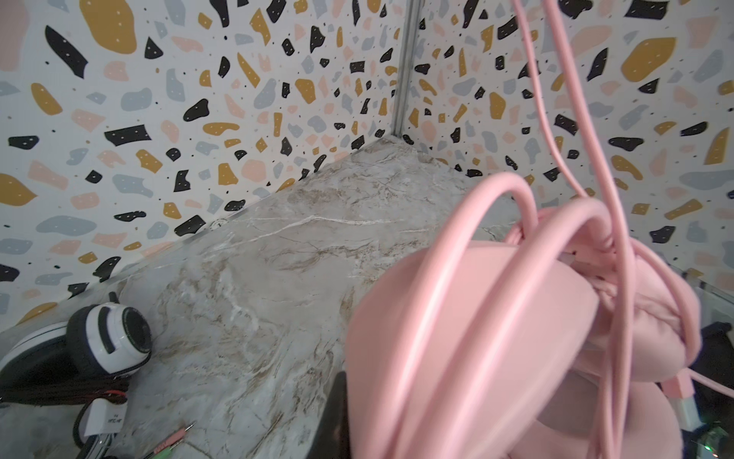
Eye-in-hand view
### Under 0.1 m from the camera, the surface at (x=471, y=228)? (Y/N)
Y

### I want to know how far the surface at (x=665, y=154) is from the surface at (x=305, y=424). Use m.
0.772 m

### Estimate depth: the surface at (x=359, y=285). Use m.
0.485 m

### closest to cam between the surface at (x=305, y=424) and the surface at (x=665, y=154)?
The surface at (x=305, y=424)

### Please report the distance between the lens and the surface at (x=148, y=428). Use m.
0.337 m

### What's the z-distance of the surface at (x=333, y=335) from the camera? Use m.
0.422 m

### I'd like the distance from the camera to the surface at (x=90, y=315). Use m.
0.327 m

